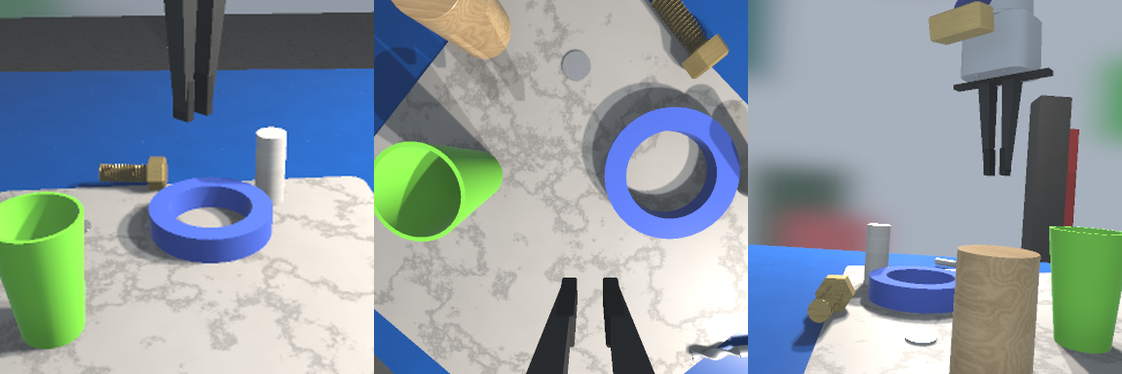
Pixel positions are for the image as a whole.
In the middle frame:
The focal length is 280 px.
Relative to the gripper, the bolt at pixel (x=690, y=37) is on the right.
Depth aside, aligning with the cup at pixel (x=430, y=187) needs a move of 13.3 cm to the left and 3.0 cm up.
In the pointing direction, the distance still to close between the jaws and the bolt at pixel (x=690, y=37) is 11.8 cm.
